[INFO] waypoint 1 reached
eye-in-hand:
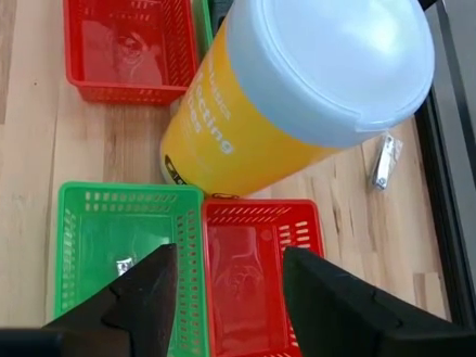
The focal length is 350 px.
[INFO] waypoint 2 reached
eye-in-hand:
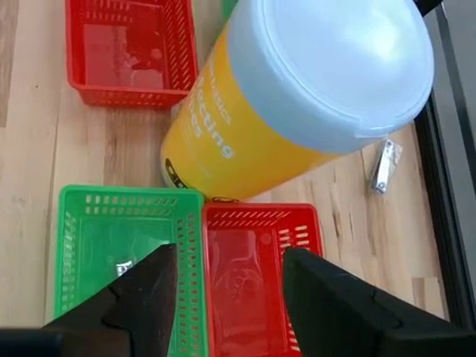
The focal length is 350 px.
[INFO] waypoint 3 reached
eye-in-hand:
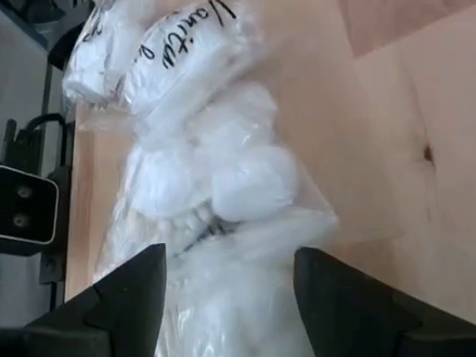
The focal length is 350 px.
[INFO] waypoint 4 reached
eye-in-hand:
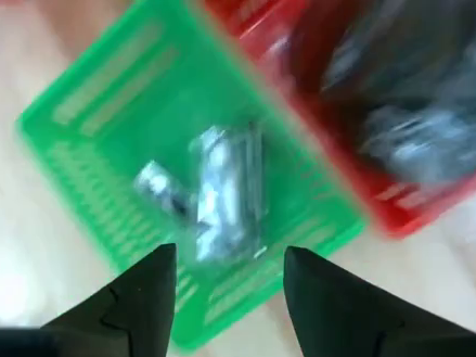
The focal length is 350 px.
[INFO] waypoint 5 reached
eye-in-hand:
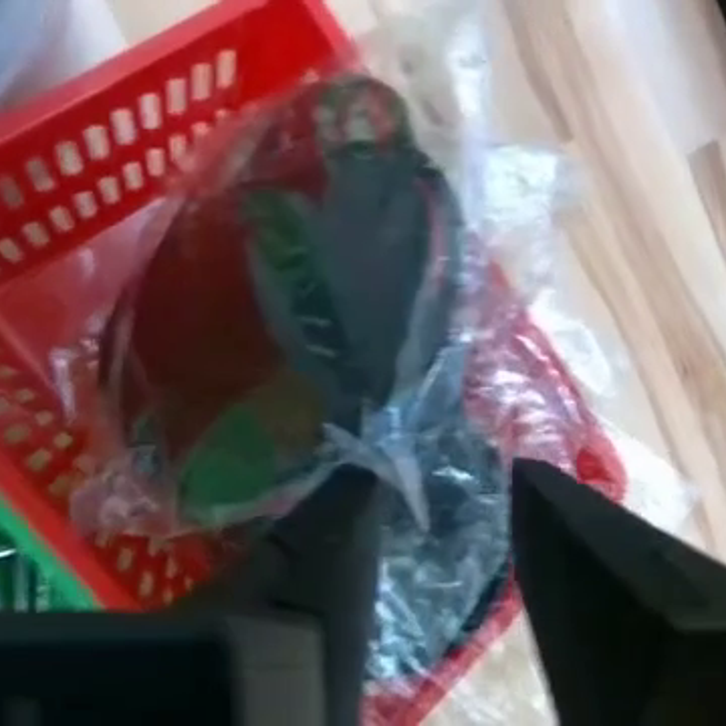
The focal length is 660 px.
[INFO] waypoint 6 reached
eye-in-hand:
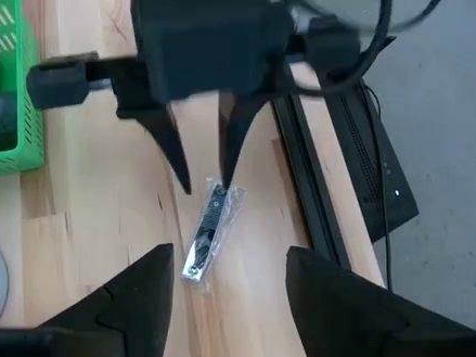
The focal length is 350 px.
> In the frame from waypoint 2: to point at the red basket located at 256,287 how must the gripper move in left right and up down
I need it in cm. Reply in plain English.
The sideways and vertical offset from the gripper's axis to the red basket located at 256,287 is 4.9 cm to the right and 15.3 cm down.
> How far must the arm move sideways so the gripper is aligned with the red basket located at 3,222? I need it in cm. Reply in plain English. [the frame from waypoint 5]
The left/right gap between the gripper fingers and the red basket located at 3,222 measures 9.5 cm to the left.
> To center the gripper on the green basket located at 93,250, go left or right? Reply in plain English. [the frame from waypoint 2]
Aligning the TCP with the green basket located at 93,250 requires a shift to the left.
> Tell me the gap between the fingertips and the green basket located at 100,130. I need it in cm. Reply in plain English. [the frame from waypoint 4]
Distance from the claw tips to the green basket located at 100,130 is estimated at 15.4 cm.
